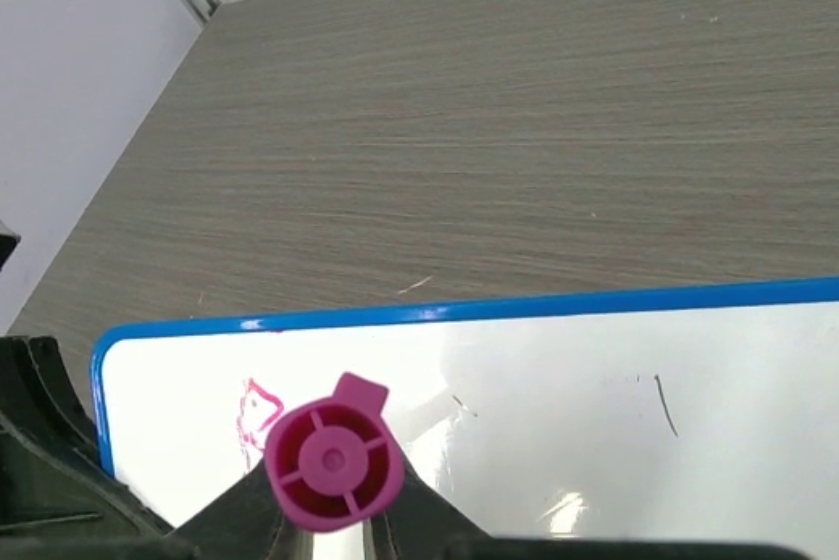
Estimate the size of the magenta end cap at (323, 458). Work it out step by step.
Physical size ≈ 1.7 cm
Opposite edges: (270, 479), (389, 433)
Apparent size = √((389 − 270)² + (479 − 433)²) = 128 px
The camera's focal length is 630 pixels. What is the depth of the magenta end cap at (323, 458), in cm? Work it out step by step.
Distance from the camera = focal length × physical size / apparent size = 630 × 1.7 / 128 = 8.4 cm
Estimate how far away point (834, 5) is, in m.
0.342
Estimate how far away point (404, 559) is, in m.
0.072
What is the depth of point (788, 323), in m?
0.157
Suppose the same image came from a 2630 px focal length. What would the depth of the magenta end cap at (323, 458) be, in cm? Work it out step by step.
Distance from the camera = focal length × physical size / apparent size = 2630 × 1.7 / 128 = 34.9 cm
